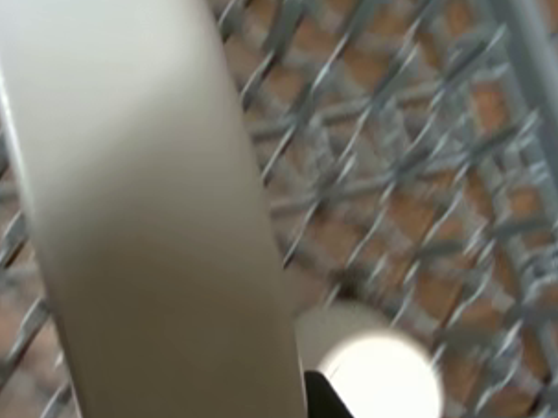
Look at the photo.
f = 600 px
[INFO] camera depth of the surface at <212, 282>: 6.1 cm
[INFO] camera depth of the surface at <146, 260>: 5.8 cm
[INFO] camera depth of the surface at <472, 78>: 40.7 cm
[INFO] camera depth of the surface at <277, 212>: 38.0 cm
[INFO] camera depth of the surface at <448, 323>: 38.4 cm
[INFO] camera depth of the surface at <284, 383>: 6.5 cm
